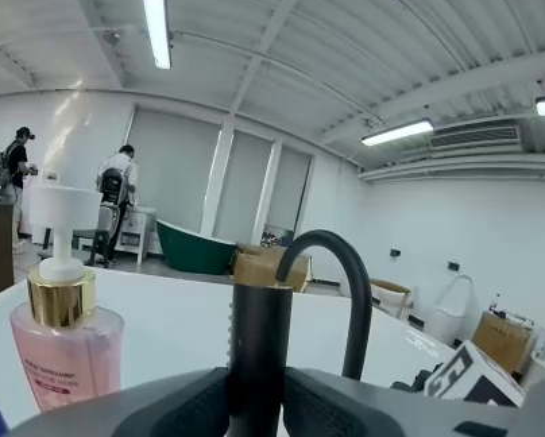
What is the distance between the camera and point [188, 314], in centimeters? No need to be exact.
58 cm

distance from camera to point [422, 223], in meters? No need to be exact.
3.31 m

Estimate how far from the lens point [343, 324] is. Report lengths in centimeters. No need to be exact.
76 cm

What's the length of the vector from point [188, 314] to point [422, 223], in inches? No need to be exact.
160 in

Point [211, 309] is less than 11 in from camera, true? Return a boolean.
False

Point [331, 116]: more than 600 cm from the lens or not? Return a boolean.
False

